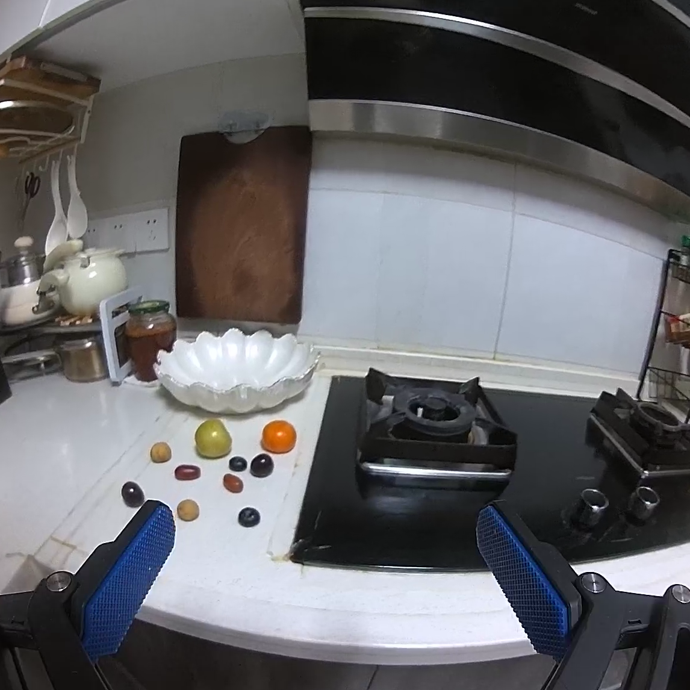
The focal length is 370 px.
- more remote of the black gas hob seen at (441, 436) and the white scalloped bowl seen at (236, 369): the white scalloped bowl
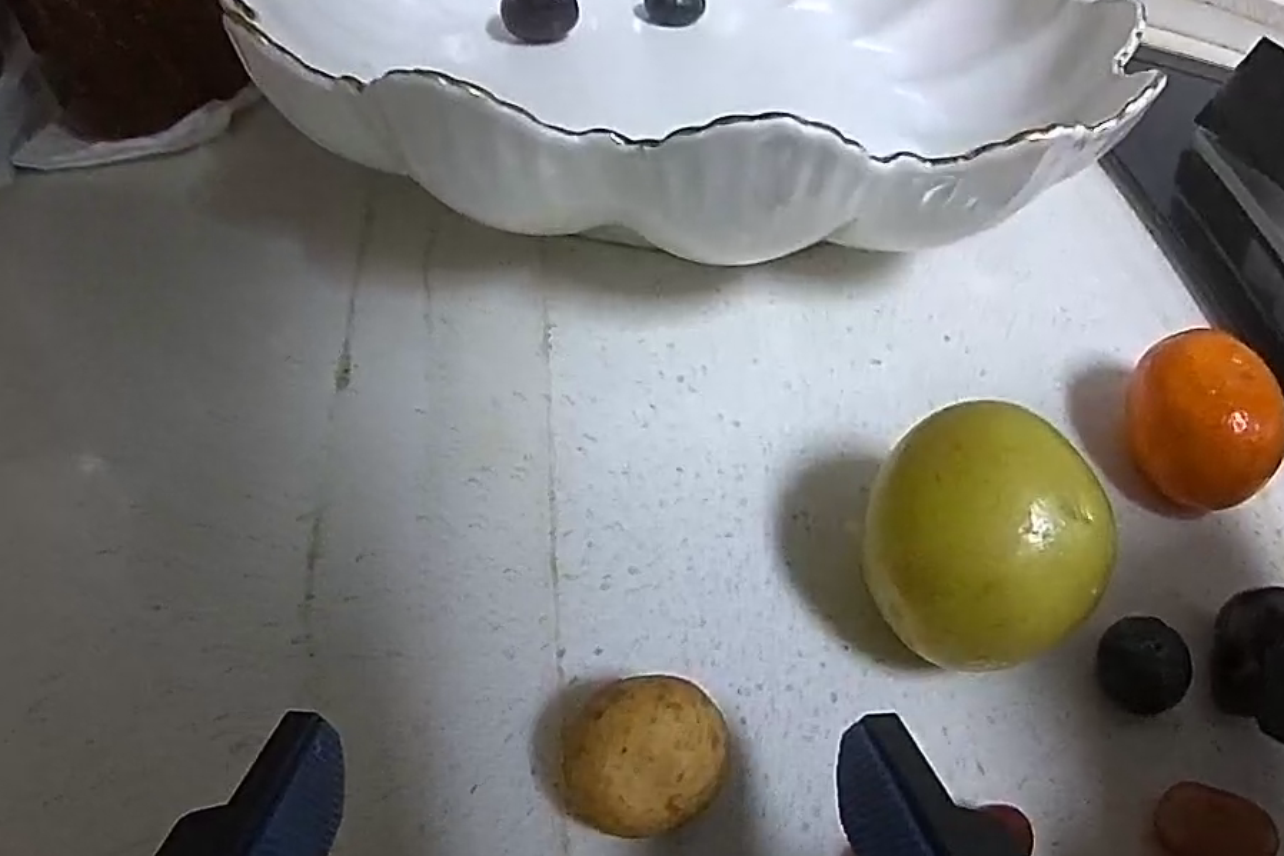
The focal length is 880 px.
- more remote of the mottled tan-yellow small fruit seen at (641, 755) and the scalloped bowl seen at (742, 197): the scalloped bowl
